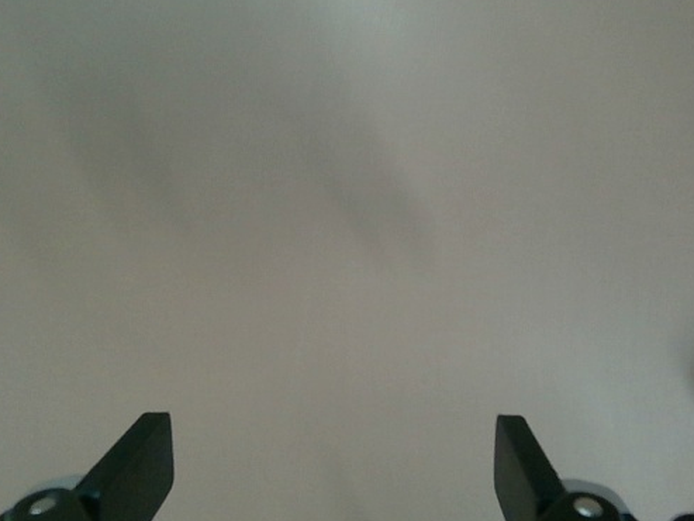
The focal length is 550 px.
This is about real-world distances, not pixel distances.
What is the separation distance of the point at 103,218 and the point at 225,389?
0.12m

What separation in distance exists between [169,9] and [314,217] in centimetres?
14.1

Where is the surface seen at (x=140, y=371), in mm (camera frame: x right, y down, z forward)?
(-118, 63, 319)

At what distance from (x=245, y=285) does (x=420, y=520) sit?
160mm

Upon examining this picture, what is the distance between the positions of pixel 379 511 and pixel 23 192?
10.73 inches

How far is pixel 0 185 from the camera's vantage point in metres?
0.32

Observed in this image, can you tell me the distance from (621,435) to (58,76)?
0.36m

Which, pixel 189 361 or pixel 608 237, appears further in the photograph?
pixel 189 361

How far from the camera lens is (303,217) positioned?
0.30 metres

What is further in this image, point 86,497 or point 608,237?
point 608,237

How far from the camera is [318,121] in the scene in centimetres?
29.0

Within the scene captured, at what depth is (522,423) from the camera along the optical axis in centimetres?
14.3

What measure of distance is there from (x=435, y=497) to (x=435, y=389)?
60 mm

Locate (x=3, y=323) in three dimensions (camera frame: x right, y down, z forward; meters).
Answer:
(-0.203, 0.037, 0.330)

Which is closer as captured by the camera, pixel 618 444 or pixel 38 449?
pixel 618 444

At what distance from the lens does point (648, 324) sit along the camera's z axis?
0.27 m

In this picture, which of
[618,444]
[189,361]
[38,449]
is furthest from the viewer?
[38,449]

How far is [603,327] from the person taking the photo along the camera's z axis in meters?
0.28

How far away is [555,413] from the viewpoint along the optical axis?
0.28 metres

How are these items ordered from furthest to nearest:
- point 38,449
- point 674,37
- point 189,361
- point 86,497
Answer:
point 38,449 → point 189,361 → point 674,37 → point 86,497

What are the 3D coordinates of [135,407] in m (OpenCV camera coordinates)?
(-0.121, 0.084, 0.321)

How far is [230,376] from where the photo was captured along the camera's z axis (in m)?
0.31

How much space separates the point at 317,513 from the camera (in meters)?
0.31
